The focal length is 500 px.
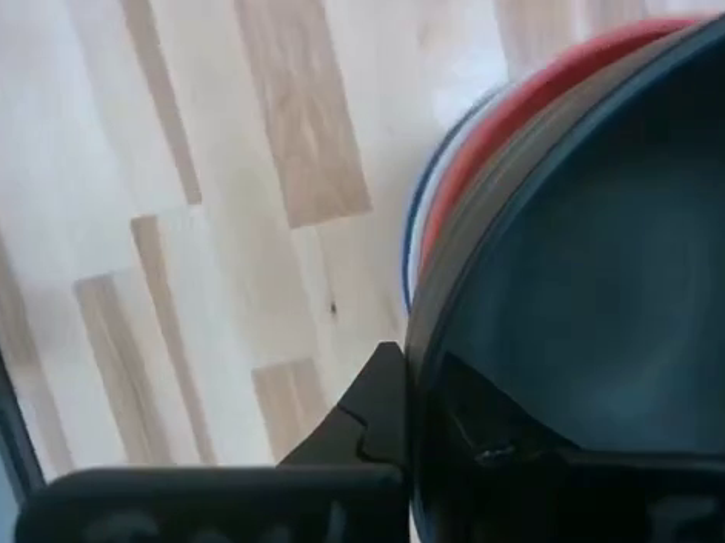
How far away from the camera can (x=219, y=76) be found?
0.27m

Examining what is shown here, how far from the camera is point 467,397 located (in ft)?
0.26

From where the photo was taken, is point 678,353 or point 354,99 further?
point 354,99

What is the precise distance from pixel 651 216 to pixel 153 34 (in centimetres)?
25.3

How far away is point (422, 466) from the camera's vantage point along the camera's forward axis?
8.4 centimetres

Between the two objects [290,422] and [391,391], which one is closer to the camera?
[391,391]

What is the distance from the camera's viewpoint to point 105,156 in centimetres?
27.1

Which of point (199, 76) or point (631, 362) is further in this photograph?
point (199, 76)

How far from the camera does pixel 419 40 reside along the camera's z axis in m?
0.27

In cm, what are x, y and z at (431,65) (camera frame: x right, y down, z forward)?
(3.7, -11.0, 26.8)

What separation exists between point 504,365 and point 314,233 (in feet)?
0.47

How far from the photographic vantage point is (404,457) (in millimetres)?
61

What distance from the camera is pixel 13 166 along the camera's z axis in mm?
271

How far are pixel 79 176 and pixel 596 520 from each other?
301 mm

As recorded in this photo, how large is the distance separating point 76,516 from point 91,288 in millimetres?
278

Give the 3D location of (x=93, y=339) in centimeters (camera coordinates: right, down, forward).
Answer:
(-15.5, 3.9, 28.4)

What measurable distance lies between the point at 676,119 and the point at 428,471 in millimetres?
126

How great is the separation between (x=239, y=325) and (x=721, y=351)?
0.22 m

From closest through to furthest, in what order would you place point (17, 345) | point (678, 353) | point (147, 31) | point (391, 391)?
point (391, 391) → point (678, 353) → point (147, 31) → point (17, 345)

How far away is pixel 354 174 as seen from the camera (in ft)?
0.90

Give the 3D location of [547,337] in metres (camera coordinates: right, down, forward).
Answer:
(0.062, 0.022, 0.169)

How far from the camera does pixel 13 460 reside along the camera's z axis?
0.29 metres

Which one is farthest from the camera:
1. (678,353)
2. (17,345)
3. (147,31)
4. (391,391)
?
(17,345)
